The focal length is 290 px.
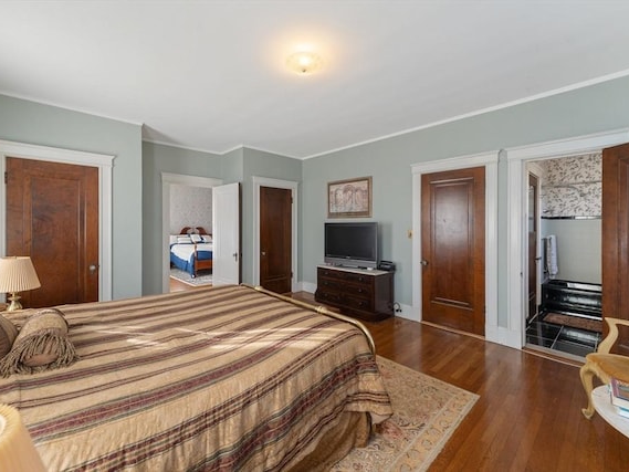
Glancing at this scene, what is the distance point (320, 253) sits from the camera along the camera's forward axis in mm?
5461

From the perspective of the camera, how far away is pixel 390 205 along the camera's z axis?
4.40 meters

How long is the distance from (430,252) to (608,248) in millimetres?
1665

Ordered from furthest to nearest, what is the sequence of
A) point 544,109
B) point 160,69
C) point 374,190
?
point 374,190, point 544,109, point 160,69

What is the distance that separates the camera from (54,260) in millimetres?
3075

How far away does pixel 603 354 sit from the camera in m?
2.12

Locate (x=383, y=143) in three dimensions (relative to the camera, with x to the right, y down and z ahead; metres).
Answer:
(1.02, -1.40, 4.46)

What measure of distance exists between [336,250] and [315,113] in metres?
2.18

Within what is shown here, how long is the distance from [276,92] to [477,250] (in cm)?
287

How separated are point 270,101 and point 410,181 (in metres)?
2.19

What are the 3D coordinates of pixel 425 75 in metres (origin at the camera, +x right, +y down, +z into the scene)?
(0.97, -1.42, 2.64)

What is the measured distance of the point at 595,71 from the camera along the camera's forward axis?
104 inches

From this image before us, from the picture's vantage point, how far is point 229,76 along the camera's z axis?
8.53 feet

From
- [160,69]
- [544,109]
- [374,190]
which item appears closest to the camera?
[160,69]

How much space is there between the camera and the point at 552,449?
1833 mm

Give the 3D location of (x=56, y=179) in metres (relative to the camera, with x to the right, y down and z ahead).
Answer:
(-2.79, -0.61, 3.07)

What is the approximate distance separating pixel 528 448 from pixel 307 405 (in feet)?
4.87

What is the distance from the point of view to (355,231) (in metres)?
4.59

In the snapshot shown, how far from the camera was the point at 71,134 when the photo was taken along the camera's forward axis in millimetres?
3151

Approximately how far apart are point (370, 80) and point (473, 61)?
0.82 meters

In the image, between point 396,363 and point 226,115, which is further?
point 226,115

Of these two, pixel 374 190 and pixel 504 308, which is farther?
pixel 374 190

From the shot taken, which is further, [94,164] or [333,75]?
[94,164]
